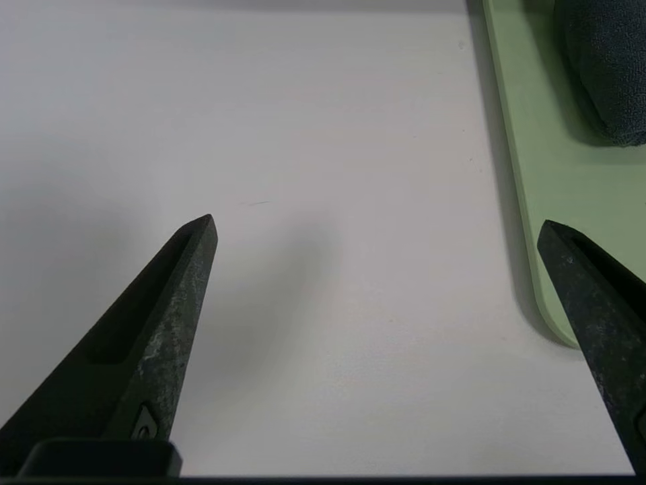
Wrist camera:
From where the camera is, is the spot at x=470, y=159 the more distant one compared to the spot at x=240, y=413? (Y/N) Y
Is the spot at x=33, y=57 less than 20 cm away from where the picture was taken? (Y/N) N
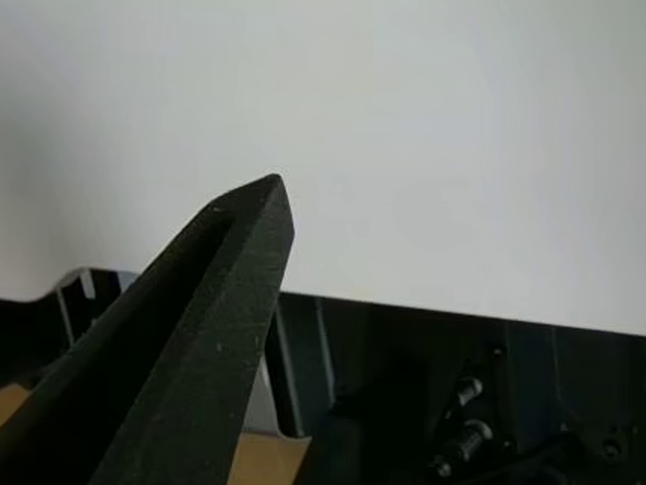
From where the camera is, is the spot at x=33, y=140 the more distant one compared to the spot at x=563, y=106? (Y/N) Y
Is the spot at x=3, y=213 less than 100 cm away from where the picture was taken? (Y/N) Y
